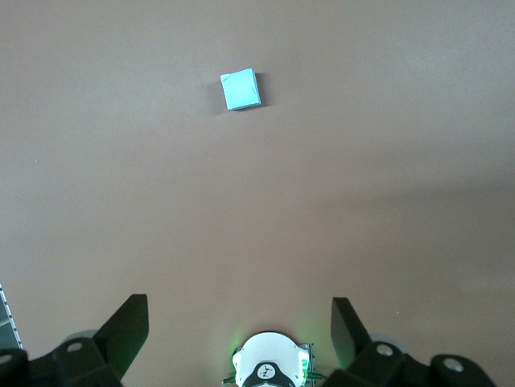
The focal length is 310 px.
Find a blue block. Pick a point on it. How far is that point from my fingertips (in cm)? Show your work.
Where the fingertips would meet: at (240, 315), depth ≈ 16.4 cm
Blue block: at (240, 85), depth ≈ 56.2 cm
Forward = object depth - fingertip depth = 56.2 - 16.4 = 39.8 cm
Right of the fingertips ≈ -2.5 cm
Down from the fingertips ≈ -26.4 cm
Total distance = √(forward² + right² + down²) = √(39.8² + (-2.5)² + (-26.4)²) = 47.8 cm
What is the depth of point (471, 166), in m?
0.63
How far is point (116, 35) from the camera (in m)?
0.61
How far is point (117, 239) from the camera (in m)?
0.72
